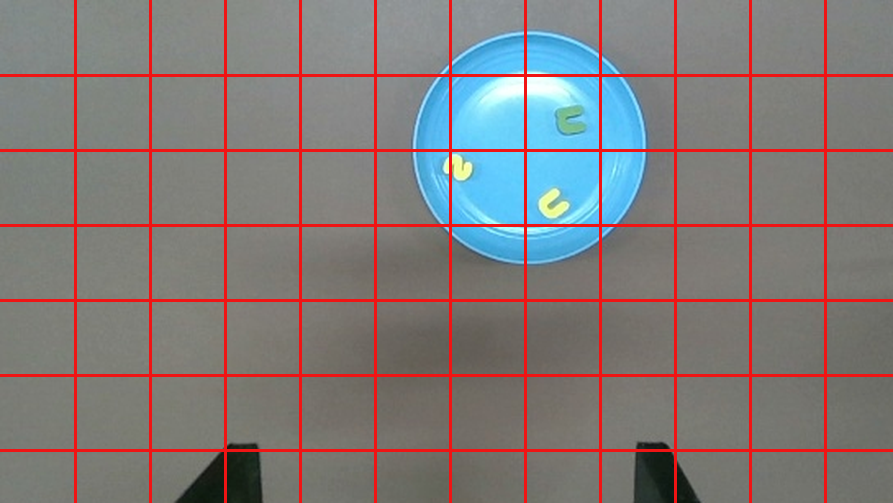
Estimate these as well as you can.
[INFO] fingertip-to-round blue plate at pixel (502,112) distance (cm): 41.7
